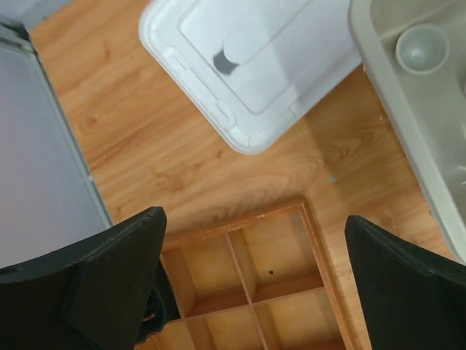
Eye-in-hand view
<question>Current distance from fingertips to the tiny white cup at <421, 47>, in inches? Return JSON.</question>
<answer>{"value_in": 11.0}</answer>
